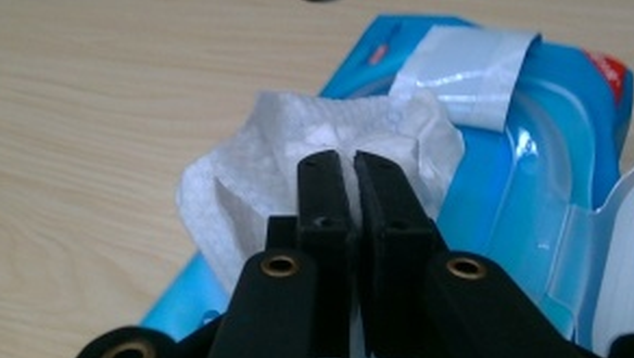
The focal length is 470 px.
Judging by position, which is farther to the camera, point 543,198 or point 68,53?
point 68,53

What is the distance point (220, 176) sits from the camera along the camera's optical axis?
0.111 meters

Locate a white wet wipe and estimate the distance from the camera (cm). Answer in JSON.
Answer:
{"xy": [270, 163], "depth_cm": 11.8}

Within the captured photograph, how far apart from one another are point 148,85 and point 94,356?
28.6cm

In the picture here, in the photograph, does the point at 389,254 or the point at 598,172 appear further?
the point at 598,172

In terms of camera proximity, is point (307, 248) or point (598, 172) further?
point (598, 172)

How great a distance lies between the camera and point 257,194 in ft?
0.358

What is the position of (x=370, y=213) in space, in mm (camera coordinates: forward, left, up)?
(81, -9, -6)

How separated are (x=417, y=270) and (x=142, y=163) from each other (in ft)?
0.738

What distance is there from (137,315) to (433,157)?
5.85 inches

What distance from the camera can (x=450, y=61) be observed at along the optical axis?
0.530ft

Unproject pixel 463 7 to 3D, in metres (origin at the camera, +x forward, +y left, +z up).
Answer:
(0.320, -0.100, 0.117)

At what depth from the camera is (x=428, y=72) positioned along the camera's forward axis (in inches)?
6.38

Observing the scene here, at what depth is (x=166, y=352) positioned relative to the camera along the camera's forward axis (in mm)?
57

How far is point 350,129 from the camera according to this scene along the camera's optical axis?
123mm

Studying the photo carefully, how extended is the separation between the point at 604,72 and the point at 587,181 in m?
0.049

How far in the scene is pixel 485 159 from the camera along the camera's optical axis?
138 millimetres

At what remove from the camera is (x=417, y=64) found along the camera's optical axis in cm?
16.6
